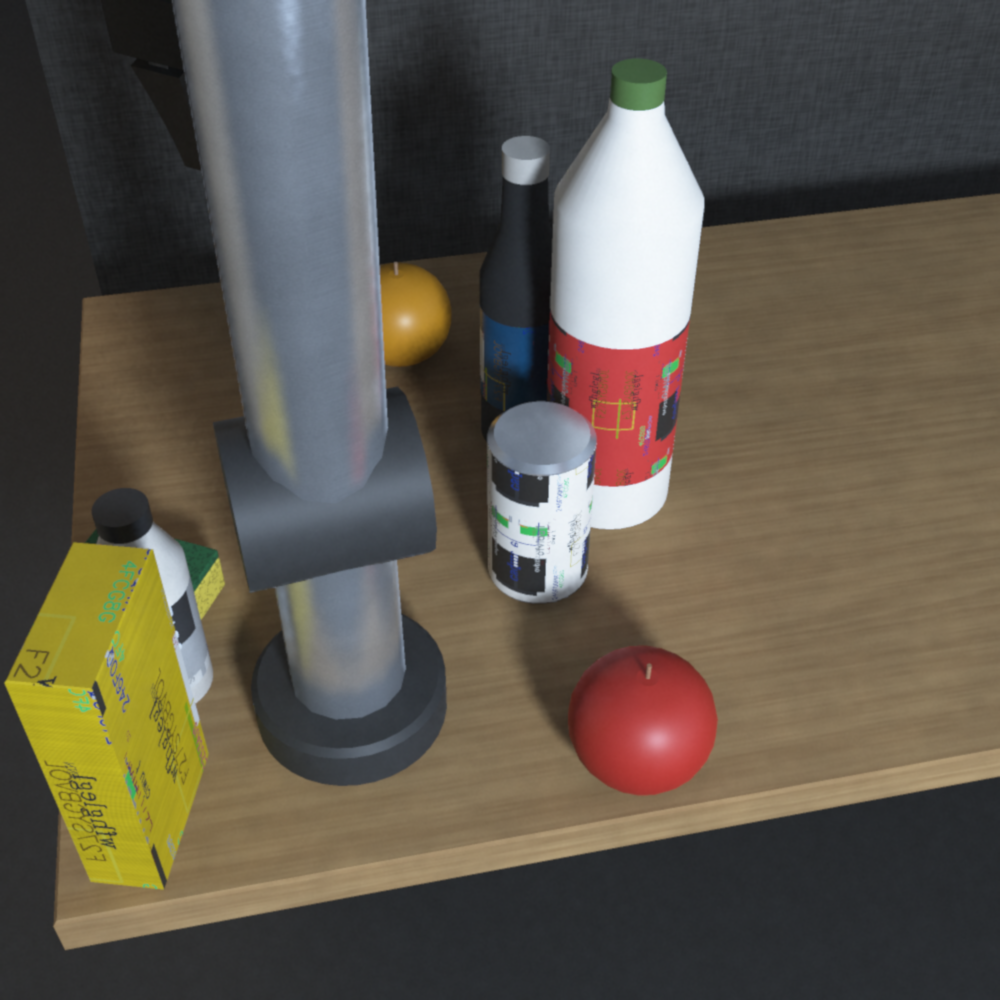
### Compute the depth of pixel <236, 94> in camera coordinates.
About 17.4 inches.

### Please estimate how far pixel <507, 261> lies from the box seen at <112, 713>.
About 15.6 inches.

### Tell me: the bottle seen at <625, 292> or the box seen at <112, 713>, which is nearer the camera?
The box.

